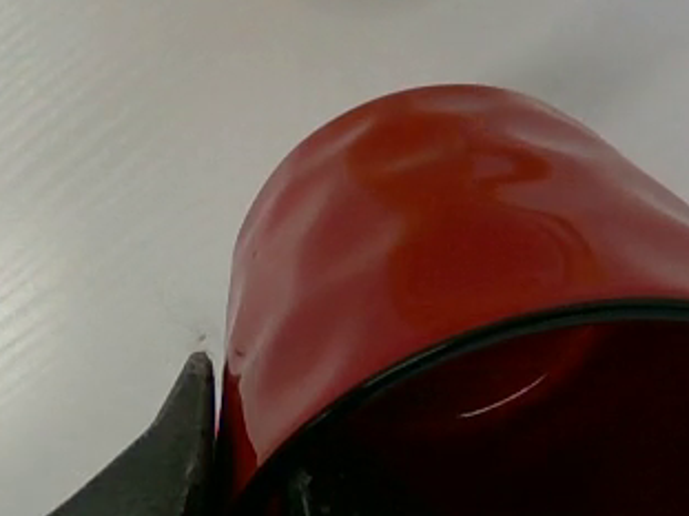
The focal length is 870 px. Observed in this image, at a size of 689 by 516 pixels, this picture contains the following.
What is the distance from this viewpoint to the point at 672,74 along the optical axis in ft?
0.90

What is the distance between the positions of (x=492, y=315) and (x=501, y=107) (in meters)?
0.06

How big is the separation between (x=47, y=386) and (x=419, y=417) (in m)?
0.13

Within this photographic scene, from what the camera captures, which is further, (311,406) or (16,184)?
(16,184)

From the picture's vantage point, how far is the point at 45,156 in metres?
0.24

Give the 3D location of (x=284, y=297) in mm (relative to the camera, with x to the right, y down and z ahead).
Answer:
(-8, 5, 117)

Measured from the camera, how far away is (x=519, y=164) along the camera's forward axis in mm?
122

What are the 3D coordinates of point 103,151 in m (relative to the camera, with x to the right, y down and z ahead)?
(-0.069, -0.030, 0.241)

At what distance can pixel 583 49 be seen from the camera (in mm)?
266

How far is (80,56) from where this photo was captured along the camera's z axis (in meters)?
0.23

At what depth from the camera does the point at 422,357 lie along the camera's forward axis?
93 mm

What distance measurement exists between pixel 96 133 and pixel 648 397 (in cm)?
16.0

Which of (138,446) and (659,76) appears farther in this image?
(659,76)

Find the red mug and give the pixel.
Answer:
[441, 240]

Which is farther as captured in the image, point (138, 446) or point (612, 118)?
point (612, 118)

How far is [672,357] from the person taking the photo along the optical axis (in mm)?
152

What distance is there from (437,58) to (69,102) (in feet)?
0.35

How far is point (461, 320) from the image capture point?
3.71 inches
